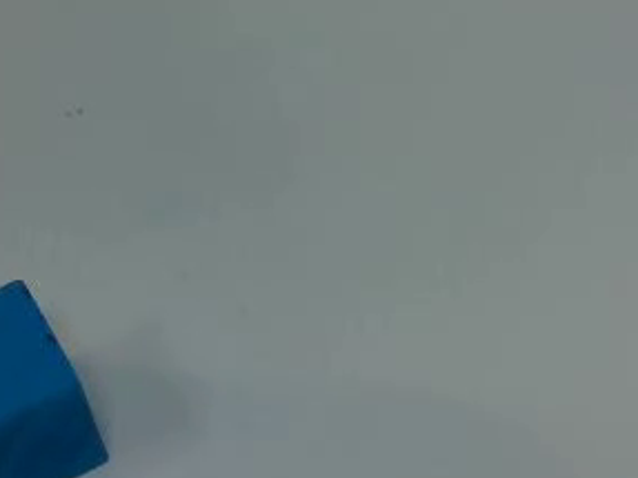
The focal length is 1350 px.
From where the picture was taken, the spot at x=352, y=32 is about 589 millimetres away.
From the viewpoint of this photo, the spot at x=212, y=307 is 495 millimetres away.
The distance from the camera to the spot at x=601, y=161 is 530 millimetres.
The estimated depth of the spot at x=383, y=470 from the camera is 445 millimetres.
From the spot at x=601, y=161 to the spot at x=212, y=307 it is 163 millimetres.
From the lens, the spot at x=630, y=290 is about 488 millimetres away.
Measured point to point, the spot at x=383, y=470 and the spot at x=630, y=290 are 116 millimetres apart.
